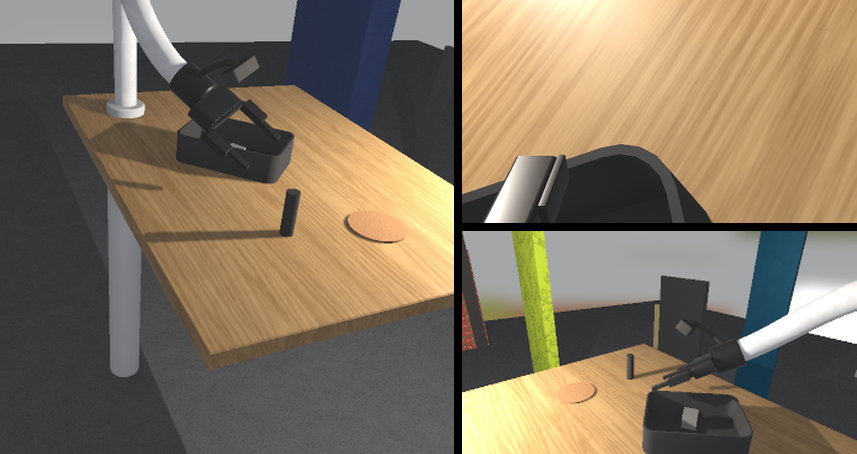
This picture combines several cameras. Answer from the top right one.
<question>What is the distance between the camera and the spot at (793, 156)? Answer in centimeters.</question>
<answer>approx. 20.5 centimeters</answer>
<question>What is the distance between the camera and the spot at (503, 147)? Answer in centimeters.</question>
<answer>approx. 25.5 centimeters</answer>
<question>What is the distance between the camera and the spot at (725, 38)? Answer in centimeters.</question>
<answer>approx. 24.3 centimeters</answer>
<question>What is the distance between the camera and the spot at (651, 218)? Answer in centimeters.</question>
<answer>approx. 20.9 centimeters</answer>
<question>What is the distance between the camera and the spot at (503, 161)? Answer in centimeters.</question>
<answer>approx. 25.1 centimeters</answer>
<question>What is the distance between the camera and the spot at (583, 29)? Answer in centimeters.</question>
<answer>approx. 27.5 centimeters</answer>
